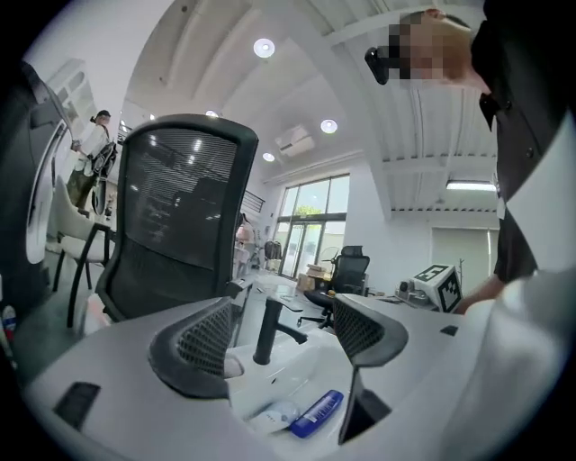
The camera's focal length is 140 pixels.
Query: Of the surface at column 235, row 234 and the surface at column 288, row 291, which lies nearer to the camera? Tell me briefly.
Result: The surface at column 235, row 234 is nearer the lens.
Query: The surface at column 321, row 322 closer than 0.57 metres to the lens? Write 1 for yes and 0 for no.
Result: 0
Query: which of the surface at column 158, row 215 and the surface at column 269, row 108 does the camera see from farther away
Tell me briefly.
Result: The surface at column 269, row 108, I'd say.
